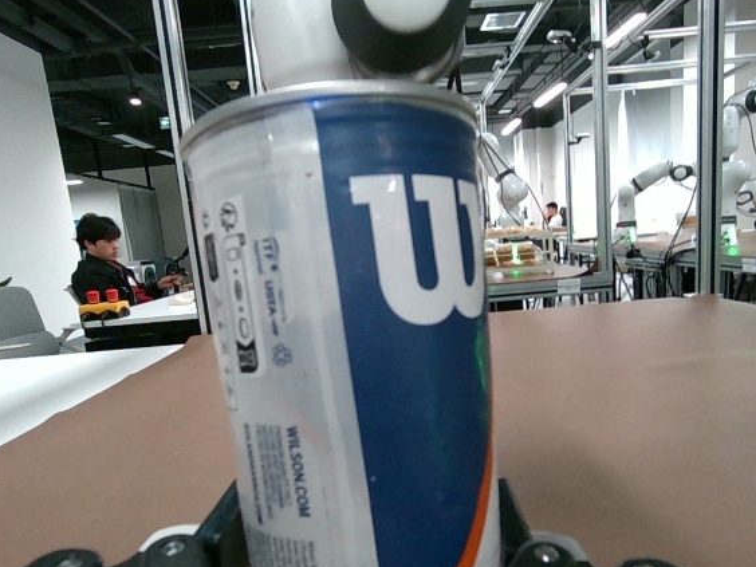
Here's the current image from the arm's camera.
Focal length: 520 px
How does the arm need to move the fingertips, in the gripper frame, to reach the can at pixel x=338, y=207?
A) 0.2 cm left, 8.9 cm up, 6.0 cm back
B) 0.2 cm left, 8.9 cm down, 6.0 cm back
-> A
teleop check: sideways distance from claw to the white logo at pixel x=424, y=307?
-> 1.4 cm right
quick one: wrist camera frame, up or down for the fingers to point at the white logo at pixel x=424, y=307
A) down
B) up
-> B
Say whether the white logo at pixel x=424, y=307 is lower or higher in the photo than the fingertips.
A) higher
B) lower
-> A
